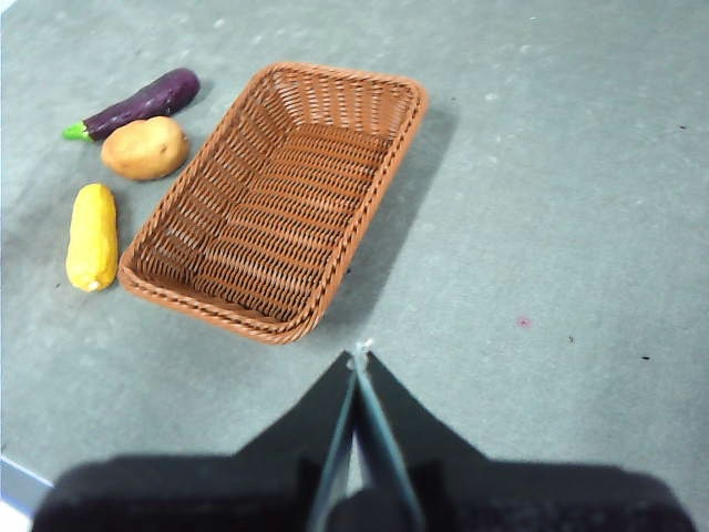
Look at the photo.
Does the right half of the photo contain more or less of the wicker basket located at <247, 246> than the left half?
less
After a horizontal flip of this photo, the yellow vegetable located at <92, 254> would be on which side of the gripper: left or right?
right
